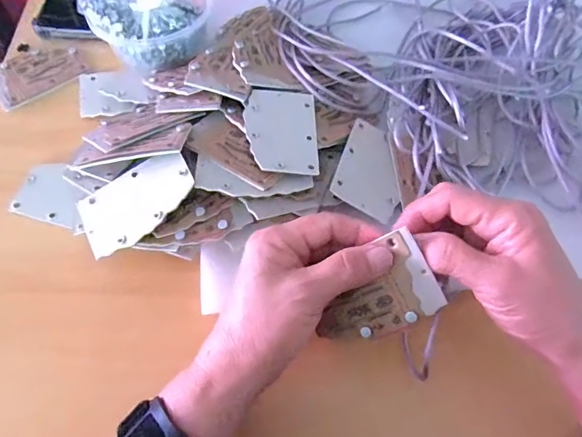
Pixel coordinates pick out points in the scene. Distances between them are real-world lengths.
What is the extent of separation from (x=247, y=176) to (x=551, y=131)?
260 mm

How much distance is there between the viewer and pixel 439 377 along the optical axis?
33.1 centimetres

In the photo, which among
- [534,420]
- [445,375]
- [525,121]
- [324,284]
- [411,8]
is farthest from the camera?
[411,8]

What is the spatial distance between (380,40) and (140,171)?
0.266 metres

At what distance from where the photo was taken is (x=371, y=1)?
0.466m

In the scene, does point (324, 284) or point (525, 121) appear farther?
point (525, 121)

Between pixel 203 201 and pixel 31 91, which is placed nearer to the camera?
pixel 203 201

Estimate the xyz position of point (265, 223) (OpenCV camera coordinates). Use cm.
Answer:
(-1.9, 0.4, 31.7)

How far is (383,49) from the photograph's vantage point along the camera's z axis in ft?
1.376

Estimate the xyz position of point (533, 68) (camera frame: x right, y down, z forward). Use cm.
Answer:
(21.4, -13.2, 38.6)

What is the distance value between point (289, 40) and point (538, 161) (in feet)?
0.788

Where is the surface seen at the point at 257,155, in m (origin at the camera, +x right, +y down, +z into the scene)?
(-0.025, -0.045, 0.316)

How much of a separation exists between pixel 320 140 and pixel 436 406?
0.220m

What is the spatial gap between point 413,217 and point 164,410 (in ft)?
0.571

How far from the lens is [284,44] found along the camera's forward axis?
398 mm

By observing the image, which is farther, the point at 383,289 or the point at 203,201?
the point at 203,201

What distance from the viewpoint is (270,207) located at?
0.313m

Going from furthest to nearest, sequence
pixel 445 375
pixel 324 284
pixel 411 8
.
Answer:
pixel 411 8 > pixel 445 375 > pixel 324 284

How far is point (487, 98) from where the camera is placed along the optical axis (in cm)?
39.0

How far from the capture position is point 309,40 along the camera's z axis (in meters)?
0.406

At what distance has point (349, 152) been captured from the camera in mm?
349

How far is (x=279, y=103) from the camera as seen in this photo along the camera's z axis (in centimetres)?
35.2

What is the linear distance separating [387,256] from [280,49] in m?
0.233
